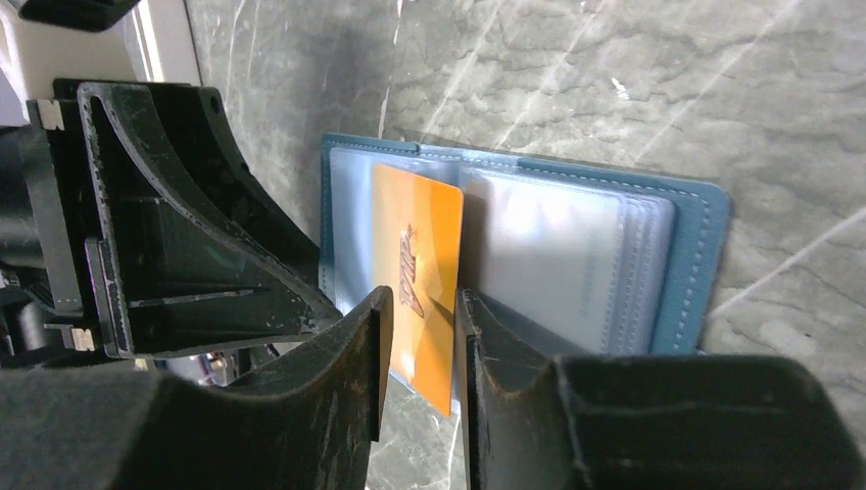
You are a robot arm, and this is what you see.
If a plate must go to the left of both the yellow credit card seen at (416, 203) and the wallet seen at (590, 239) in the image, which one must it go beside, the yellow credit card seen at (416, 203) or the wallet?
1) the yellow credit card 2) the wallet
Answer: 1
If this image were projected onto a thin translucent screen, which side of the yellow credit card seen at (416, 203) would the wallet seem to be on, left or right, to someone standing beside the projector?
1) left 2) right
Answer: 2
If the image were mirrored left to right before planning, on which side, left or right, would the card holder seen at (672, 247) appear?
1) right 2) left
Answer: 2
